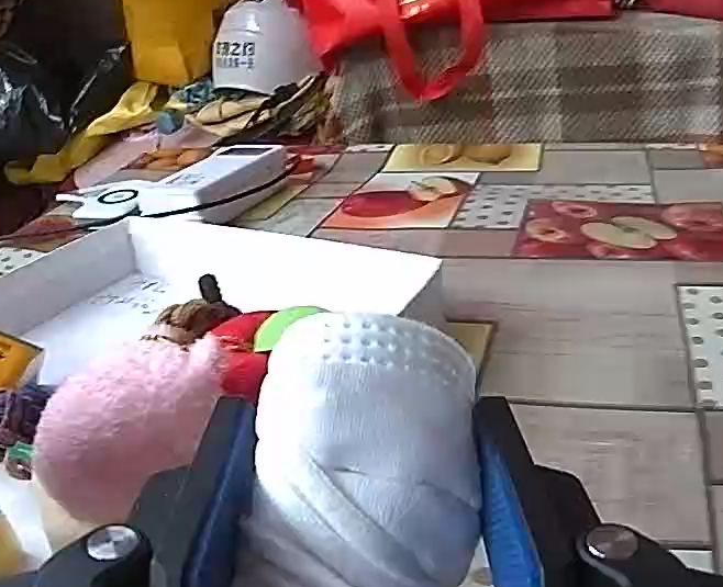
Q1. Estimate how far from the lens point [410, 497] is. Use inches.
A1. 3.7in

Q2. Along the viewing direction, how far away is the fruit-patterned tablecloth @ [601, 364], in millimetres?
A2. 318mm

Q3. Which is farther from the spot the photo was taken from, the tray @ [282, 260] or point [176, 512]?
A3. the tray @ [282, 260]

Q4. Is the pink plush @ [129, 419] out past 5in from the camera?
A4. yes

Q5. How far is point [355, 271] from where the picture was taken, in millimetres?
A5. 368mm

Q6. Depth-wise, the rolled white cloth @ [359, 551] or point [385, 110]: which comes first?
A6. the rolled white cloth @ [359, 551]

